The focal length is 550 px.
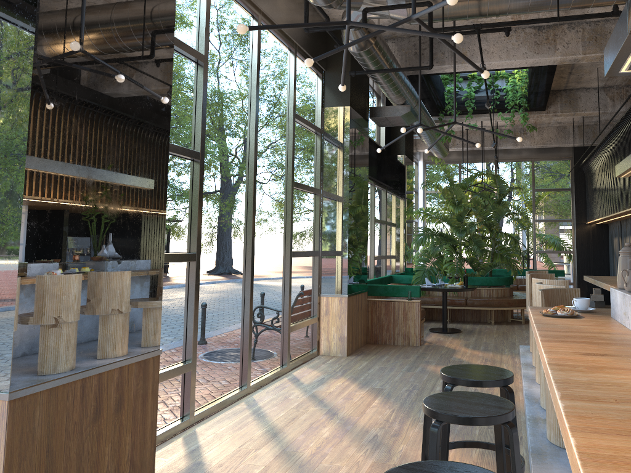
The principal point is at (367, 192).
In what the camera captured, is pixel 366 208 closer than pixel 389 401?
No

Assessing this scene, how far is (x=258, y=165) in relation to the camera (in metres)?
5.61

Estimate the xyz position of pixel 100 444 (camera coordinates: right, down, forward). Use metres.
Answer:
(-1.36, 1.29, 2.79)

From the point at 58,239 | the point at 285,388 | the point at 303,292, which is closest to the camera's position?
the point at 58,239

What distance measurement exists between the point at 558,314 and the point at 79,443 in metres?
2.46

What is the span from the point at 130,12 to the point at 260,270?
3.13m

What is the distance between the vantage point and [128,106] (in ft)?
9.99

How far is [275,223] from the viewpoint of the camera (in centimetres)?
598

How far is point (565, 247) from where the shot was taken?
46.7 feet

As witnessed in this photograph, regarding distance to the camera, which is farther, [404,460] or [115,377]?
[404,460]

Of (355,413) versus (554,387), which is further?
(355,413)

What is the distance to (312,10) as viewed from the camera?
6944mm

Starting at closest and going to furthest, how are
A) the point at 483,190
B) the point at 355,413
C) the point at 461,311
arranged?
the point at 355,413 → the point at 461,311 → the point at 483,190

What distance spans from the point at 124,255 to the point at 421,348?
5349mm

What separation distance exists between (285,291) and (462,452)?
2.99 metres

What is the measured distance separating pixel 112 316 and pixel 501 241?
1275 cm

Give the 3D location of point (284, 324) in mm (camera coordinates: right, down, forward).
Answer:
(-928, 1488, 6157)

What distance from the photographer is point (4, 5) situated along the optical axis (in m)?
2.51

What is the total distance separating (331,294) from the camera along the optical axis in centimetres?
713

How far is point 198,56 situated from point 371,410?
3309 millimetres

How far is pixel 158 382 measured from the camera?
3.26 m

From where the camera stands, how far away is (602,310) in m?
3.11

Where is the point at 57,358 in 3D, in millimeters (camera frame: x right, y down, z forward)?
(-1439, 772, 2542)
